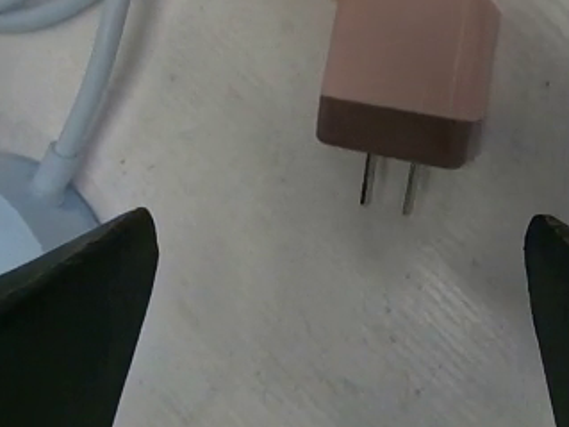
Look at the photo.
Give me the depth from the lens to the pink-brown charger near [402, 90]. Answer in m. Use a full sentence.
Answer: The z-distance from the camera to the pink-brown charger near [402, 90] is 0.173 m.
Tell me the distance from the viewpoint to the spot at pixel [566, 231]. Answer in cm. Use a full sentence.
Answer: The range from the camera to the spot at pixel [566, 231] is 12.7 cm.
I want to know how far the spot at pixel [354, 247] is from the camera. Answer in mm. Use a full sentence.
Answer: The distance between the lens and the spot at pixel [354, 247] is 215 mm.
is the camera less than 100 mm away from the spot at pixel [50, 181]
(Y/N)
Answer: N
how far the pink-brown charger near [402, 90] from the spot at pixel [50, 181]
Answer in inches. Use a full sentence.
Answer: The estimated distance from the spot at pixel [50, 181] to the pink-brown charger near [402, 90] is 5.0 in.
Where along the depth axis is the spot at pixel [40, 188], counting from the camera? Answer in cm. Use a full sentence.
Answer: From where the picture was taken, the spot at pixel [40, 188] is about 24.1 cm away.
